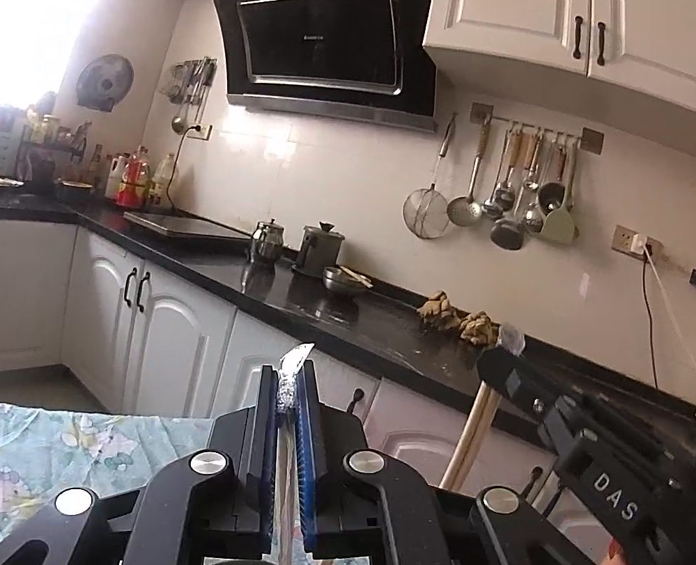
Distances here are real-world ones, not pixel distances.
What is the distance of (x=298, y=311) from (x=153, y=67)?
1.762 metres

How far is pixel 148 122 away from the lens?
6.427 feet

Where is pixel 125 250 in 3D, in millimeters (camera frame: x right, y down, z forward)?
(-686, -100, 1207)

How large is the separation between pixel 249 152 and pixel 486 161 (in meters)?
0.954

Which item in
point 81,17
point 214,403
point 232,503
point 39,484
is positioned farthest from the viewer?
point 81,17

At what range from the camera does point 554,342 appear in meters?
1.191

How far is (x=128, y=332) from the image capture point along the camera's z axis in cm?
122.2

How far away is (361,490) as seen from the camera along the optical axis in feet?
0.245

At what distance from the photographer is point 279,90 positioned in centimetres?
150.3

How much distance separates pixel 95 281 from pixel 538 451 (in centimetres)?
139.4

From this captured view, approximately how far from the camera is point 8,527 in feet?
1.004

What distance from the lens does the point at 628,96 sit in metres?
0.836

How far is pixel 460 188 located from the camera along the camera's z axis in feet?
4.290

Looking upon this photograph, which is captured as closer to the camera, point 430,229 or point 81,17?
point 430,229

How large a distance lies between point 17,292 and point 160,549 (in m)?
1.592

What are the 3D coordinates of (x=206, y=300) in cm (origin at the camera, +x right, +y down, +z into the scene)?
(-35.8, 4.7, 105.3)

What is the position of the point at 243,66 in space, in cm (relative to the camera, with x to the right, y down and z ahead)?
(-39.3, -87.1, 153.4)

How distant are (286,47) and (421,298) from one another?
999 mm

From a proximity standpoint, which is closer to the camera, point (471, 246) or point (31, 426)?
point (31, 426)

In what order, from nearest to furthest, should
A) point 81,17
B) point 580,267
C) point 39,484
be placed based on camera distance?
point 39,484, point 580,267, point 81,17

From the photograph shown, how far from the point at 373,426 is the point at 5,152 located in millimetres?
1818

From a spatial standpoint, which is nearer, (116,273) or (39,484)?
(39,484)

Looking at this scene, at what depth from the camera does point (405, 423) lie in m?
0.816
